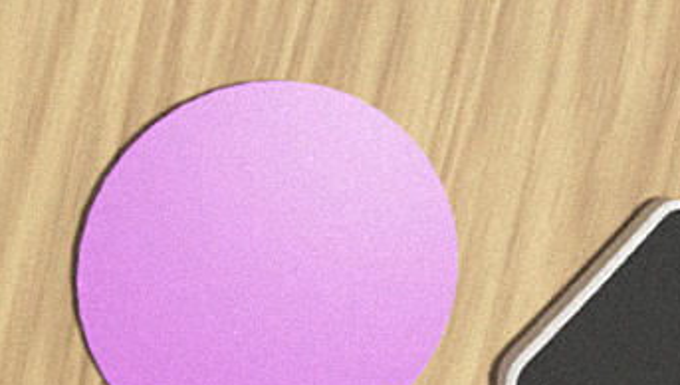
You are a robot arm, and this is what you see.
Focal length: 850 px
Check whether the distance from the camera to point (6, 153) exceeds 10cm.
yep

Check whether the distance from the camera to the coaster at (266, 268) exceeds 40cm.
nope

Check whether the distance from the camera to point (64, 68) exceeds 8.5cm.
yep

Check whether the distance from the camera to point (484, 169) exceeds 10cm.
yep

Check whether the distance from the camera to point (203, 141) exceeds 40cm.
nope

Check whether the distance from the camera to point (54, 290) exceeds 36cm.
nope

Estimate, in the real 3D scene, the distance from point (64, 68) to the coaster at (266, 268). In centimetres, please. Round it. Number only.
7

